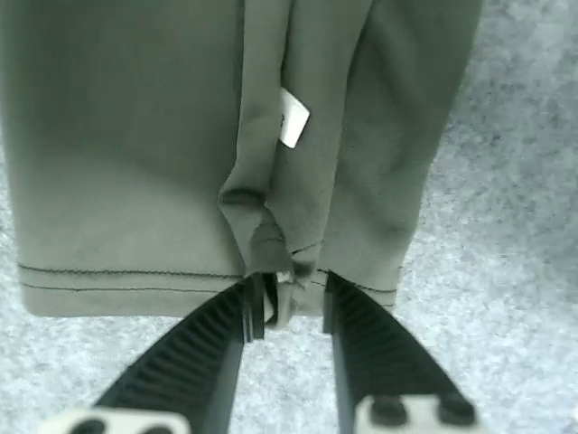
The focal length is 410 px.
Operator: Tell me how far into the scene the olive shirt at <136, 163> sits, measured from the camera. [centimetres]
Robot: 14.6cm.
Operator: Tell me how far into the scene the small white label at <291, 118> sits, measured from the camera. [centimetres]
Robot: 14.0cm.
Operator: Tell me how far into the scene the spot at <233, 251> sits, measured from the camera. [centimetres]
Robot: 15.9cm.
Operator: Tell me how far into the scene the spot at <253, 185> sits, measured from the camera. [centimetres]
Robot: 14.7cm.
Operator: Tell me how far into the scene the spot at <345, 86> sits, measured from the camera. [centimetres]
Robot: 13.9cm.
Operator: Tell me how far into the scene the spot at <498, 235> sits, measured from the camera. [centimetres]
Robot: 17.7cm.
